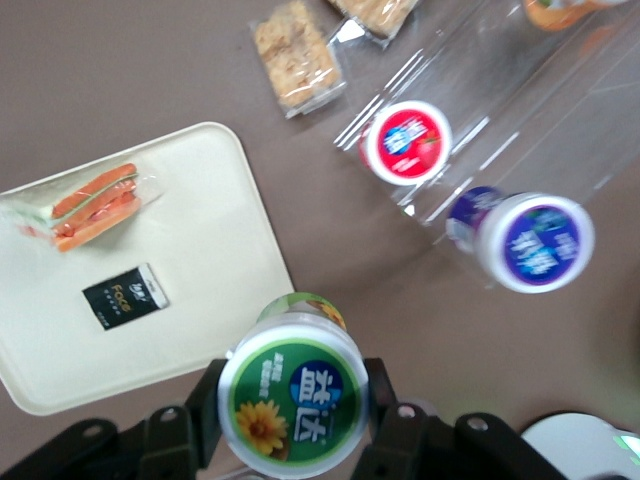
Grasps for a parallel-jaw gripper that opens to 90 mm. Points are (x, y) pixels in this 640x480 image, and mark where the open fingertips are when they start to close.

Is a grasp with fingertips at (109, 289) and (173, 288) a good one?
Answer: No

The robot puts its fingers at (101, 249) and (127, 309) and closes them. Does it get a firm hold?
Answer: No

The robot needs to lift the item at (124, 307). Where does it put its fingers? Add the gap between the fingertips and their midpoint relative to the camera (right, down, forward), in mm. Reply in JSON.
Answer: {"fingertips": [[113, 265], [144, 321]], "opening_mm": 76, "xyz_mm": [-228, 63, 448]}

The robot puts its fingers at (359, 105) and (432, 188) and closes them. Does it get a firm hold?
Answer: Yes

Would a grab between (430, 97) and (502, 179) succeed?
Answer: No

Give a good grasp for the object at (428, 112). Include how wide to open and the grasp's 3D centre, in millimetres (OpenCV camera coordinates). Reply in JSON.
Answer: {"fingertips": [[396, 92], [404, 196]], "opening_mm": 75, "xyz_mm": [56, -69, 282]}

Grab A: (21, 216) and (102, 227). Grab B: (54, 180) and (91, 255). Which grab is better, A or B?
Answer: B

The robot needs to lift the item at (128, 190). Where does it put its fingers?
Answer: [[39, 181], [79, 262]]

